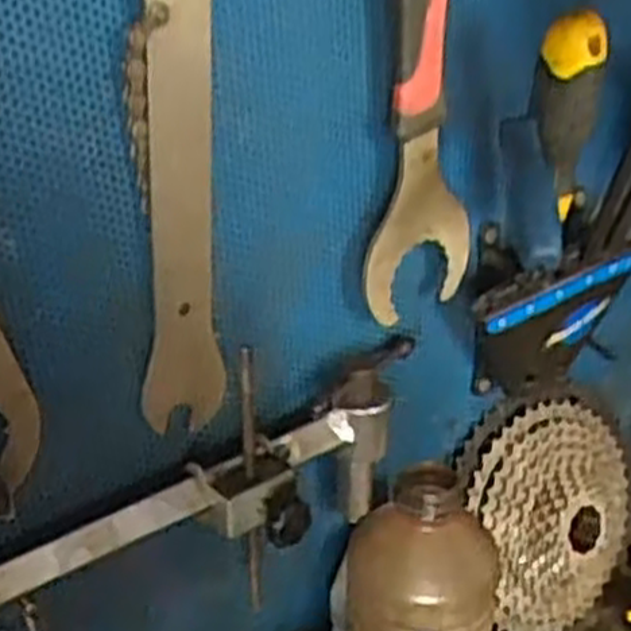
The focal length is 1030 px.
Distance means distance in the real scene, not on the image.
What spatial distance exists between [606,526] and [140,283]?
1.343 ft

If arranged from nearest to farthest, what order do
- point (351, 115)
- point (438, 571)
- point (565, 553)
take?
point (438, 571) → point (351, 115) → point (565, 553)

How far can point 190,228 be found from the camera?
48.9 centimetres

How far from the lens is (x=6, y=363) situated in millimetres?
440

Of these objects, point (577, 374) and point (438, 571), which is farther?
point (577, 374)

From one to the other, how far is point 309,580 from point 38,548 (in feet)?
0.68

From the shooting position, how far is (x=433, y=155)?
1.843 feet

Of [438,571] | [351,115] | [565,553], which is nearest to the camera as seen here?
[438,571]

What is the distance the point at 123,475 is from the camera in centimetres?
50.0

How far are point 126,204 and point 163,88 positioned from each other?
0.173 feet

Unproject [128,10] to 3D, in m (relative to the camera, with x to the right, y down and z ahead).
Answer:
(-0.077, -0.122, 0.432)

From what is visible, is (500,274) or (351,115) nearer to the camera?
(351,115)

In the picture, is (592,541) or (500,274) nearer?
(500,274)

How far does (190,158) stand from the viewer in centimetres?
47.2

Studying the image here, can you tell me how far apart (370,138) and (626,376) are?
32.2cm

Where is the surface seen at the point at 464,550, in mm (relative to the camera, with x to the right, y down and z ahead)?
(70, 112, 489)

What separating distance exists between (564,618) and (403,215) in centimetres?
33.9

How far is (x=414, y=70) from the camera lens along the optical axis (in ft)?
1.76

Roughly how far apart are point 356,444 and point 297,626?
13.4 centimetres

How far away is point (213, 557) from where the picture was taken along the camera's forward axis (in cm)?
57.9

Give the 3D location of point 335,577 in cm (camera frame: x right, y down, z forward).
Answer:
(1.2, 15.9, 61.9)

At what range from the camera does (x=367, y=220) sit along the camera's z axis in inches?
23.33

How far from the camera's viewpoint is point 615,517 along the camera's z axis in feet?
2.42
